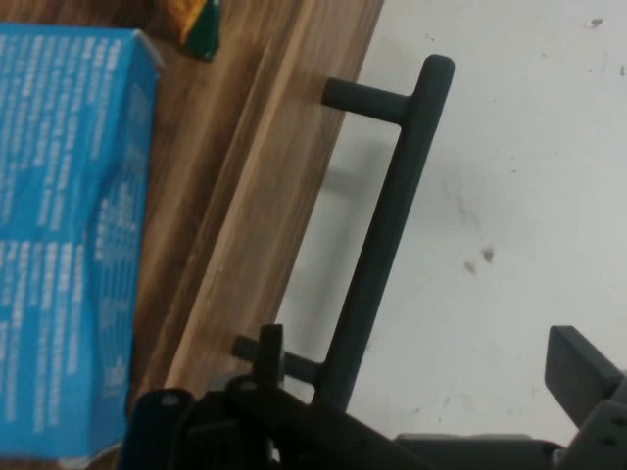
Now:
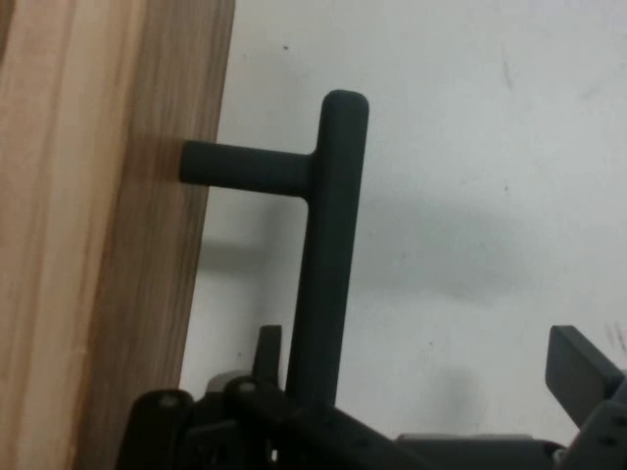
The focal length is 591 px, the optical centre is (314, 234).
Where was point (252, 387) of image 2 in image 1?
on the gripper
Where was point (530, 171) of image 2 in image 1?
out of view
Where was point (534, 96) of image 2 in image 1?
out of view
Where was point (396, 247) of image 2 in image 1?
out of view
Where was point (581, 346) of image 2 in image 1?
on the gripper
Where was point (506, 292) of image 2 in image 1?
out of view
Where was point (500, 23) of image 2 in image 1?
out of view
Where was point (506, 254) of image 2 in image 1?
out of view
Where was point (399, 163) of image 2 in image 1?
out of view
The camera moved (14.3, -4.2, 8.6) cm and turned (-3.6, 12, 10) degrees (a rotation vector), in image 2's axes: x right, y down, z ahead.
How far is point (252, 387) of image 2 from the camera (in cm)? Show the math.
Match in image 1: it moves with the camera, so can't triangulate
Estimated depth ~ 12.8 cm
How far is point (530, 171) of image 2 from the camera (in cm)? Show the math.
Match in image 1: out of view, so can't triangulate
Estimated depth ~ 25.9 cm
